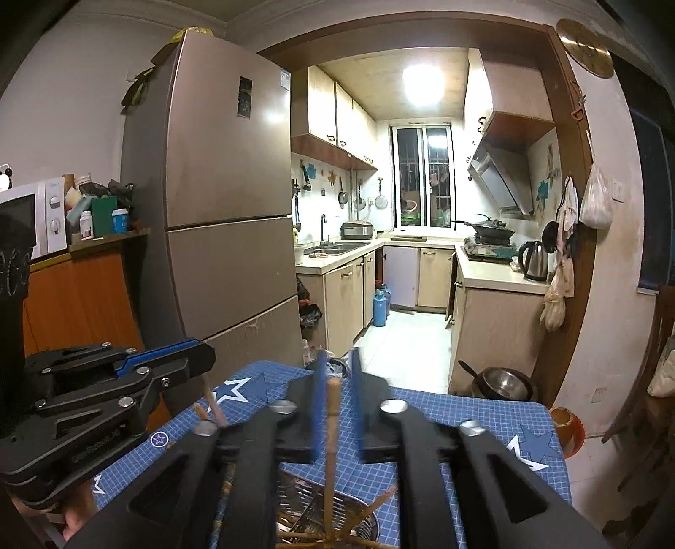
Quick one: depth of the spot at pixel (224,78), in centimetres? 60 cm
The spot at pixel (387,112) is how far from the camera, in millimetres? 2530 mm
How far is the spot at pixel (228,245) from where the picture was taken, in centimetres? 78 cm
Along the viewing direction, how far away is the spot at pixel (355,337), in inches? 92 in
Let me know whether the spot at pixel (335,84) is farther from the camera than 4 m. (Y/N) N
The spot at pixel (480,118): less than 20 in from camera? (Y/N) N
